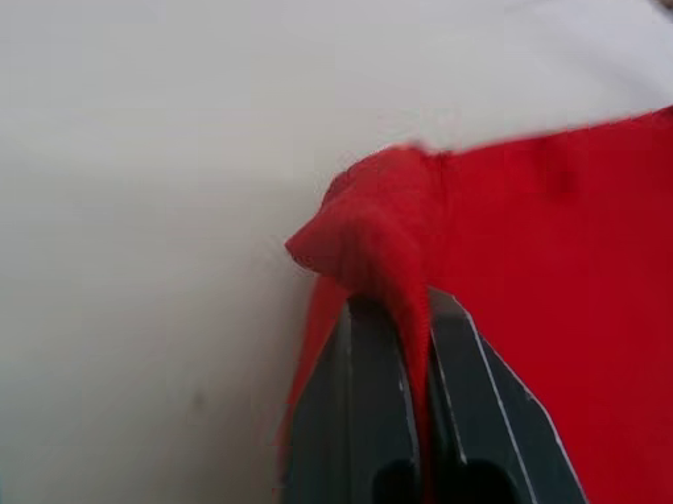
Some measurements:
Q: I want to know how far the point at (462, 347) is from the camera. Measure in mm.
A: 65
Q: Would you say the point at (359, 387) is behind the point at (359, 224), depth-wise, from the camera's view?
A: No
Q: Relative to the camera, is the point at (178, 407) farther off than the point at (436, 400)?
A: Yes
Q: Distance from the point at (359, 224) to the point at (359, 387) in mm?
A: 28
